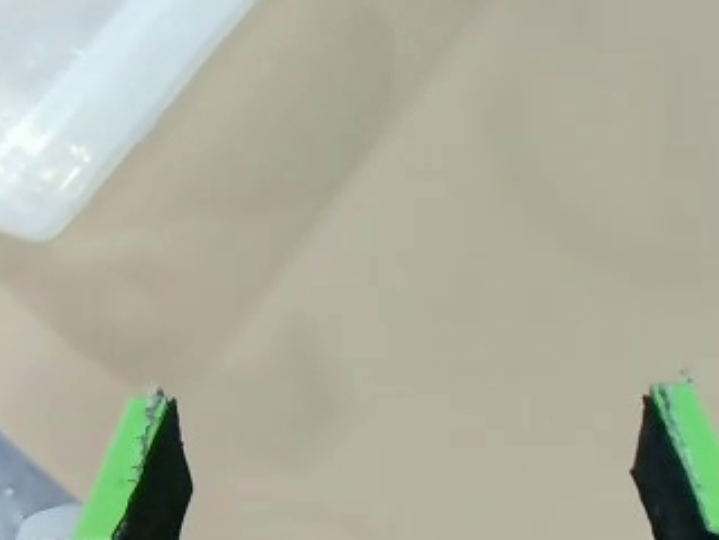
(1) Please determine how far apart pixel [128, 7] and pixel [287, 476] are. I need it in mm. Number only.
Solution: 234
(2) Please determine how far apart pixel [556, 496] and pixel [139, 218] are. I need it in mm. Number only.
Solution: 262
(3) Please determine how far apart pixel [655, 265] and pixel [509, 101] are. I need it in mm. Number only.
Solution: 119
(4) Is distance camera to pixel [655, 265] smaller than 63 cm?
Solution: yes
